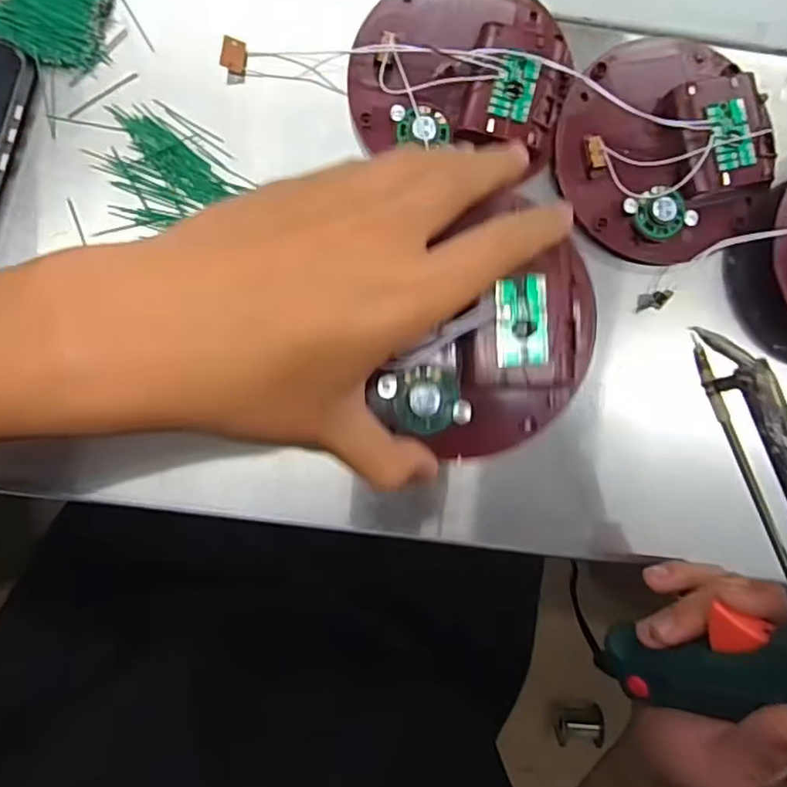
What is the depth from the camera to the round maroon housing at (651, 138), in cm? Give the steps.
Edge pixels: (664, 37), (664, 266)
True size across the line of sight ≈ 12.5 cm
Size in the image = 266 - 37 = 229 px
Focal length ≈ 610 px
Depth = focal length × true size / size in the image = 610 × 12.5 / 229 = 33.3 cm
